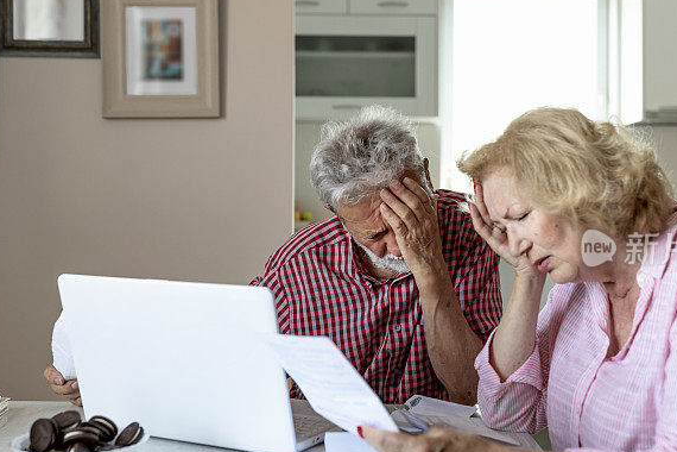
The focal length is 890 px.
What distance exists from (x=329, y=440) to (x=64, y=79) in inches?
76.0

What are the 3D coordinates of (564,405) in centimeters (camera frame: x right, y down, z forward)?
(38, 30, 147)

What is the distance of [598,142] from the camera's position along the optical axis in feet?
4.40

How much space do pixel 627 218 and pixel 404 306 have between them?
744mm

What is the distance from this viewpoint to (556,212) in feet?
4.41

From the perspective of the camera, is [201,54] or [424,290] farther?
[201,54]

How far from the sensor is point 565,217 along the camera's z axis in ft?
4.43

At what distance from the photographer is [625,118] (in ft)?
15.9

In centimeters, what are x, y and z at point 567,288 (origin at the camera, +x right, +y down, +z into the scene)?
(41, 11, 159)

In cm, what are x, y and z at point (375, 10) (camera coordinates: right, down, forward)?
(19, -109, 455)

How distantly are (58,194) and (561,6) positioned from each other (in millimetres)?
3293

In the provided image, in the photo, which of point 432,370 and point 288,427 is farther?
point 432,370

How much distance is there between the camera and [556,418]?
149 centimetres

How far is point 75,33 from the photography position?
114 inches

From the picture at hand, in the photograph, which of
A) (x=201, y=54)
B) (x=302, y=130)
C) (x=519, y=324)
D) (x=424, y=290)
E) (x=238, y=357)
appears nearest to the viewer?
(x=238, y=357)

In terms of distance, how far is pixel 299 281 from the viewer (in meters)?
2.05

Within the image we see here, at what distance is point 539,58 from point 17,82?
3.18 meters

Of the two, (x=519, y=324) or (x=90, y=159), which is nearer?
(x=519, y=324)

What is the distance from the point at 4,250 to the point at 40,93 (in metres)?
0.52

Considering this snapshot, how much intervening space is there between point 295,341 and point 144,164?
6.27 feet

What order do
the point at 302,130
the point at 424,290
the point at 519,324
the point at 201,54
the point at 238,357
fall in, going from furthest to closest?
1. the point at 302,130
2. the point at 201,54
3. the point at 424,290
4. the point at 519,324
5. the point at 238,357

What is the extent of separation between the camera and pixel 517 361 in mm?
1588

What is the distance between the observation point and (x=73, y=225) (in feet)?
9.61
